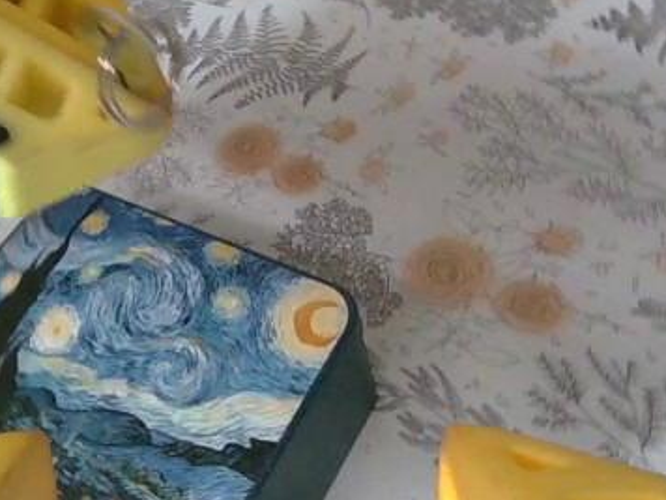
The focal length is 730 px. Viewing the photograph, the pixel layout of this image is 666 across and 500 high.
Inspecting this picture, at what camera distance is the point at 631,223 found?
370 mm

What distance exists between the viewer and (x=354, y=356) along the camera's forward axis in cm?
28.8

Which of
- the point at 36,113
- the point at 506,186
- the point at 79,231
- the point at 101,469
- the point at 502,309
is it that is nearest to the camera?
the point at 36,113

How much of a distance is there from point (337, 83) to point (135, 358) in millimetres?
245

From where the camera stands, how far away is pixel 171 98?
0.479 feet

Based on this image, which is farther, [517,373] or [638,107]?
[638,107]

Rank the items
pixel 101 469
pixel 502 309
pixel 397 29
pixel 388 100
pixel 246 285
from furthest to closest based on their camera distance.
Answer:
1. pixel 397 29
2. pixel 388 100
3. pixel 502 309
4. pixel 246 285
5. pixel 101 469

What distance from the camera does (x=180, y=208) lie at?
425mm

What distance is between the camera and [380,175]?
414mm

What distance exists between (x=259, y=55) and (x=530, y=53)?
0.574ft

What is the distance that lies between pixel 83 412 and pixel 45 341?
40mm

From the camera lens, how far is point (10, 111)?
123 mm

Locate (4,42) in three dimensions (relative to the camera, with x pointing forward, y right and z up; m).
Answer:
(0.124, -0.059, 0.037)

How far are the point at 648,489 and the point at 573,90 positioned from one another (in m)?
0.379

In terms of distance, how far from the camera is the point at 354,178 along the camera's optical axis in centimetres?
41.5

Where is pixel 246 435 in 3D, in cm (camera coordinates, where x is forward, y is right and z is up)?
(26.1, -3.1, -6.5)

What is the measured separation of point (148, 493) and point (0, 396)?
0.080 meters

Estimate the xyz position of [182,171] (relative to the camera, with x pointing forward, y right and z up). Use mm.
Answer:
(442, -93, 48)

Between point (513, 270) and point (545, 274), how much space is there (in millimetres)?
14

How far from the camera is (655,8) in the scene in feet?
1.474

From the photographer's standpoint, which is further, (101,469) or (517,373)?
(517,373)

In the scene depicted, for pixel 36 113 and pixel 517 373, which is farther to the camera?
pixel 517 373

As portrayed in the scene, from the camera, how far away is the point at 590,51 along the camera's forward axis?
43.9 cm
